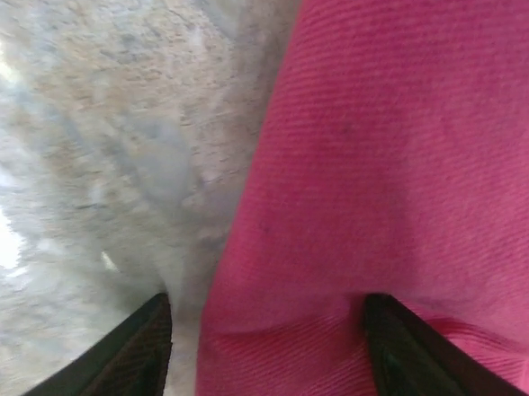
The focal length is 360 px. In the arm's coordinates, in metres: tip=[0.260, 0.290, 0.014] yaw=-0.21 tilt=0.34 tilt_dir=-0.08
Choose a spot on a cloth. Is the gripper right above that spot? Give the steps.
Cloth: at (398, 180)
Going straight down, the gripper lands at: (269, 310)
Error right in the image ≈ 0.024 m
Error up in the image ≈ 0.039 m
Image right, in the arm's axes = (cos(yaw), sin(yaw)) = (cos(-0.21), sin(-0.21)) = (0.978, -0.208)
Image up, in the arm's axes = (-sin(yaw), cos(yaw)) = (0.208, 0.978)
Move = error right × image right + error up × image up = 0.024 × (0.978, -0.208) + 0.039 × (0.208, 0.978) = (0.032, 0.033) m
New position = tip + move = (0.260, 0.290) + (0.032, 0.033) = (0.292, 0.323) m
Distance to move = √(0.032² + 0.033²) = 0.046 m
Lined up (within 0.02 m)? 0.046 ≥ 0.02, so no
